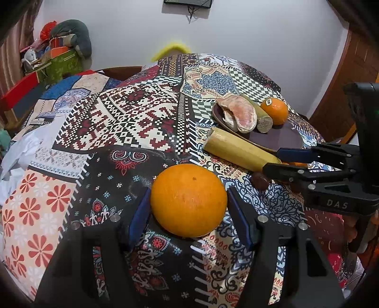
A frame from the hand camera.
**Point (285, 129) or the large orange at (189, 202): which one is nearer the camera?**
The large orange at (189, 202) is the nearer one.

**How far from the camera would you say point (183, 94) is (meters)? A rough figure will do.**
I'd estimate 0.31 meters.

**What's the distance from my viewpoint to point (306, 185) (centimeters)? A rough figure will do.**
It's roughly 9 centimeters from the lens.

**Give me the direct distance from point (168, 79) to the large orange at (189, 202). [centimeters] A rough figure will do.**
They're about 41 centimeters apart.

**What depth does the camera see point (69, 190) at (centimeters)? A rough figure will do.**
13 centimeters or so.

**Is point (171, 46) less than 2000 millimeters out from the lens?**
Yes.

